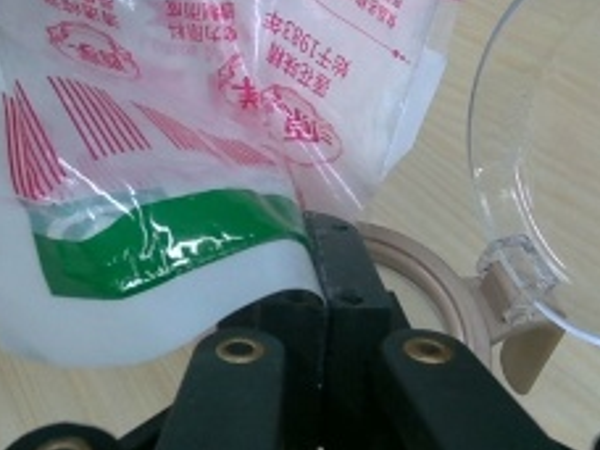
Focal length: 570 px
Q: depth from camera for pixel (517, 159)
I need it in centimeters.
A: Approx. 15.7 centimeters.
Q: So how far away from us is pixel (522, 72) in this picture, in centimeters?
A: Approx. 14.8 centimeters.
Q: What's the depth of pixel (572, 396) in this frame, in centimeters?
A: Approx. 23.6 centimeters.
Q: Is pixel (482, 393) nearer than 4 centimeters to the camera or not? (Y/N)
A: N.
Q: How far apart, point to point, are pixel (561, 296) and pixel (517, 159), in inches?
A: Approx. 1.5 inches.
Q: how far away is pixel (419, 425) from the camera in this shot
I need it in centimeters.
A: Approx. 6.3 centimeters.
